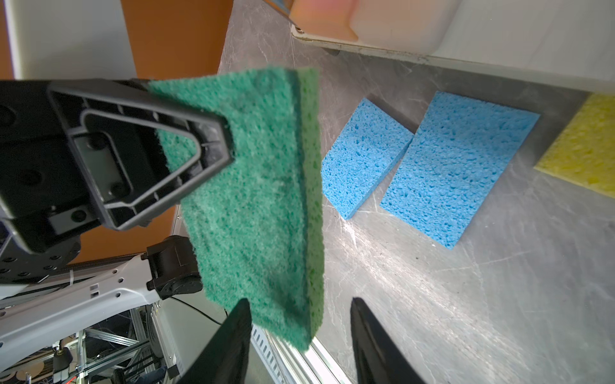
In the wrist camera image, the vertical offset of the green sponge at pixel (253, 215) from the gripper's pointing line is 1.3 inches up.
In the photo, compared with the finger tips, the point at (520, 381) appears lower.
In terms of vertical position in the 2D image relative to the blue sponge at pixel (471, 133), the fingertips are further down.
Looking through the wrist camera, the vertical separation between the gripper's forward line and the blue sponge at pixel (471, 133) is 1.6 inches up.
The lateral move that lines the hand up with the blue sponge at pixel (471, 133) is 6.0 inches to the right.
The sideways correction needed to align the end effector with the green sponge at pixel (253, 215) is 0.8 inches to the left.
